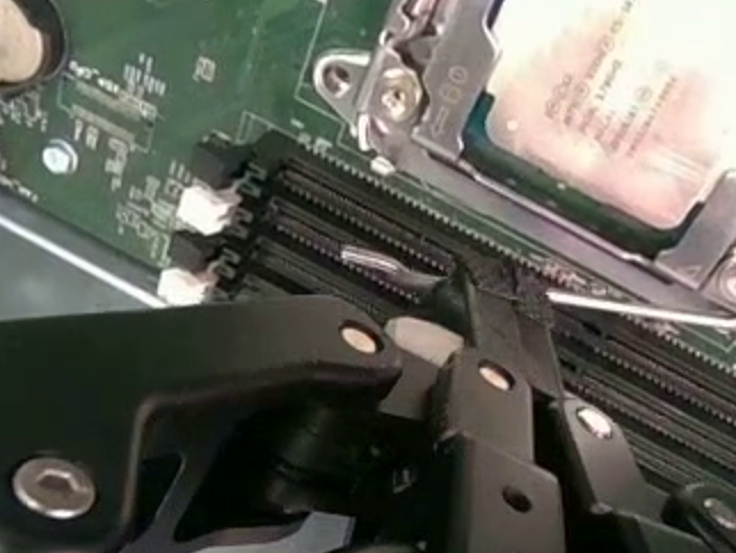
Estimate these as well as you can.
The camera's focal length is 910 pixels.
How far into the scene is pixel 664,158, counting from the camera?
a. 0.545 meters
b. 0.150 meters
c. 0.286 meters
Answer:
b
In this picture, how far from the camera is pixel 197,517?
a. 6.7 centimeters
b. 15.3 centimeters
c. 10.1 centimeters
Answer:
c
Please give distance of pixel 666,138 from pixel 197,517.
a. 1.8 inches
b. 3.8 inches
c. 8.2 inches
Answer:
b
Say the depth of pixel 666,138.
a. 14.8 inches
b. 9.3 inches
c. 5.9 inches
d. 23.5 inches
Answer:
c
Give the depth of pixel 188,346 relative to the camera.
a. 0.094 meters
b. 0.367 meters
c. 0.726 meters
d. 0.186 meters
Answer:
a
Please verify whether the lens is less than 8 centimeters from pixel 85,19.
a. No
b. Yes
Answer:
a
